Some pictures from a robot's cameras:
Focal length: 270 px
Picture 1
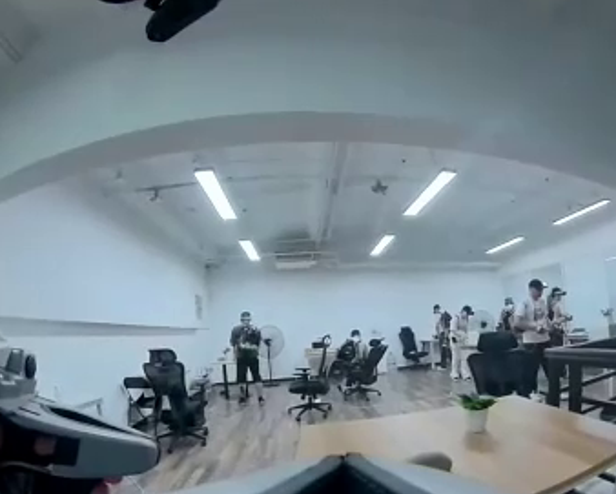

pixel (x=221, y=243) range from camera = 6.21 m
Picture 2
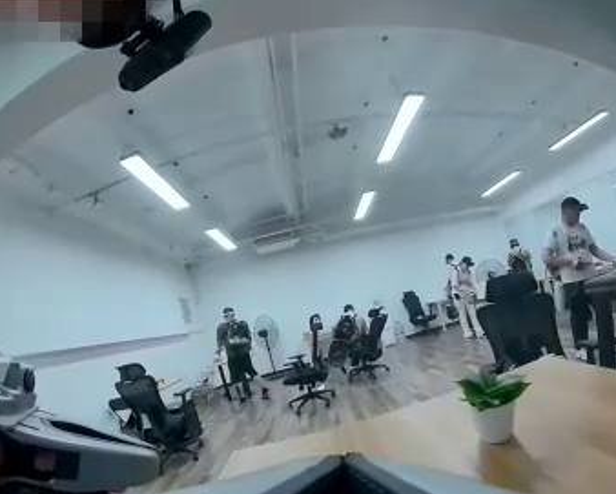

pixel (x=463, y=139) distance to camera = 4.44 m
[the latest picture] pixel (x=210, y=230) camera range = 4.46 m
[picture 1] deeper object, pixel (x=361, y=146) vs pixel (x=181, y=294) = pixel (x=181, y=294)
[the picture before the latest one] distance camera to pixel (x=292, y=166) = 3.82 m
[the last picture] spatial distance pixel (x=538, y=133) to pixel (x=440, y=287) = 3.72 m
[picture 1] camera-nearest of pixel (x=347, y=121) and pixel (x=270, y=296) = pixel (x=347, y=121)
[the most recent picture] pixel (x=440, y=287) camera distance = 5.49 m
